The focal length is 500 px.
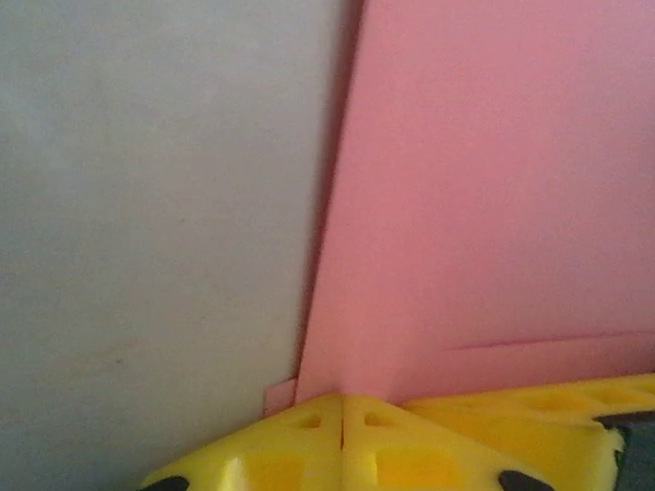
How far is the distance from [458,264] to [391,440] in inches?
1.72

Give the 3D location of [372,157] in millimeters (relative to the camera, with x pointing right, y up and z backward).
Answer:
(8, 15, -83)

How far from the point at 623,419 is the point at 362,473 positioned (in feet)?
0.150

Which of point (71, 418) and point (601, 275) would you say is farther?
point (601, 275)

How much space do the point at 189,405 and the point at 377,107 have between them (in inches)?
2.13

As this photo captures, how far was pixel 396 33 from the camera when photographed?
3.11 inches

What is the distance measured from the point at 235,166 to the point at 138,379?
3.0cm

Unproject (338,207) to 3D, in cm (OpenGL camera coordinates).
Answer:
(0.2, 0.6, -8.2)

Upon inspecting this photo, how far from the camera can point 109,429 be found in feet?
0.209

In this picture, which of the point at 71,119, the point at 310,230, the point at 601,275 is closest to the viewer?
the point at 71,119

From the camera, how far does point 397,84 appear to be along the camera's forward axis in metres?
0.083

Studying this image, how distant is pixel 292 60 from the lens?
6.7 centimetres

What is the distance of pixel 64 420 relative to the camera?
0.193 feet

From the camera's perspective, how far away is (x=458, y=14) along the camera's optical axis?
0.087 m

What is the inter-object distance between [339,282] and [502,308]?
0.047 m

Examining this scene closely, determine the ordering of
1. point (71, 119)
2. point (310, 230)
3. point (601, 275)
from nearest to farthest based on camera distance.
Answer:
point (71, 119)
point (310, 230)
point (601, 275)

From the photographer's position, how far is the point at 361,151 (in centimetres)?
8.2

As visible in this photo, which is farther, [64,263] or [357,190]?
[357,190]

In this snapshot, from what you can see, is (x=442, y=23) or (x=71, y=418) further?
(x=442, y=23)

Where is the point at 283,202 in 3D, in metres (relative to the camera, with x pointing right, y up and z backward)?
(-0.006, 0.006, -0.073)

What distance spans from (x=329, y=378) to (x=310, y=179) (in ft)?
0.123

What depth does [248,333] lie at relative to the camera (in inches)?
3.01

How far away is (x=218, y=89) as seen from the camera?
0.198 ft
